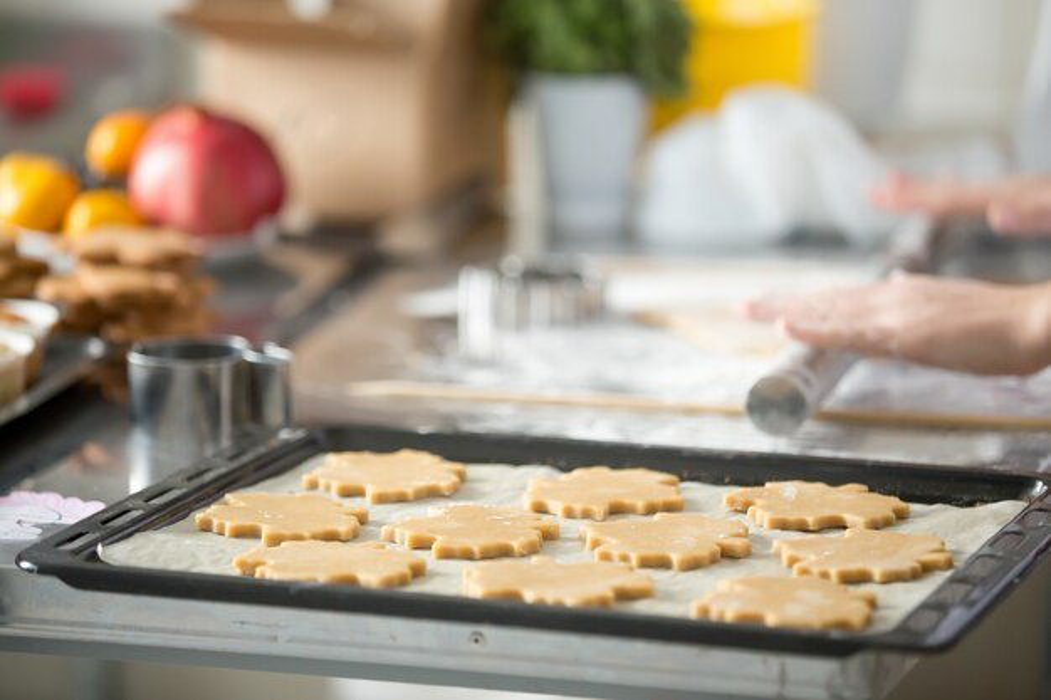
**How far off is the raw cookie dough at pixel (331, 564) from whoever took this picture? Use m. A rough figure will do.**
1.3 m

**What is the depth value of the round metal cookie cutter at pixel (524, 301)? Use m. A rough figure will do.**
1.9 m

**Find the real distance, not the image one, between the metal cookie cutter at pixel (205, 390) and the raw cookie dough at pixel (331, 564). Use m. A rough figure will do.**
0.3 m

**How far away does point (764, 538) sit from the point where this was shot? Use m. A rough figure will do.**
1.3 m

